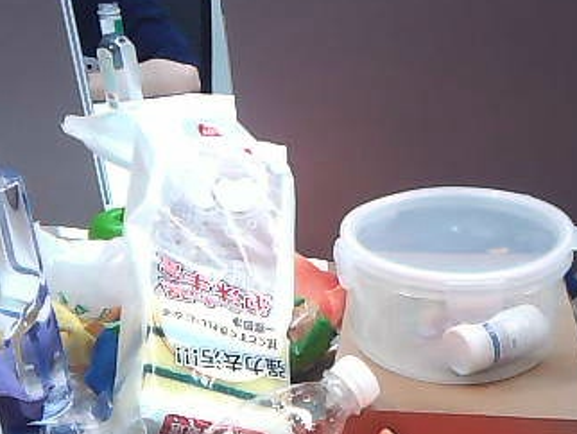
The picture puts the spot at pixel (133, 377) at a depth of 20 in.
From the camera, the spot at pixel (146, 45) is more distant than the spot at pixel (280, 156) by 46 in.
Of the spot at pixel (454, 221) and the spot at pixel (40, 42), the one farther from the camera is the spot at pixel (40, 42).
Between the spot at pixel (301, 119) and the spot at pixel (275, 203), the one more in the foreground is the spot at pixel (275, 203).
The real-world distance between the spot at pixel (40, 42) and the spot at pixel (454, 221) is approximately 23 in.
